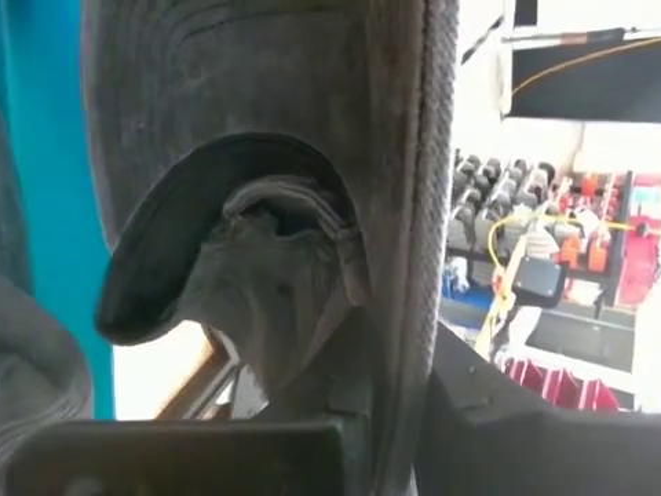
1. Tell me the distance between the surface at (541,265) and the surface at (515,296).
27 centimeters
2. depth from camera for the surface at (519,108)
456 centimeters
3. What's the as-the-crow-flies distance from the surface at (632,294) to the surface at (506,42)?
291 centimeters
4. Distance of the surface at (632,294) from the lens?
233 centimeters
5. Work out how far the surface at (433,400) is from the surface at (632,134).
551 centimeters
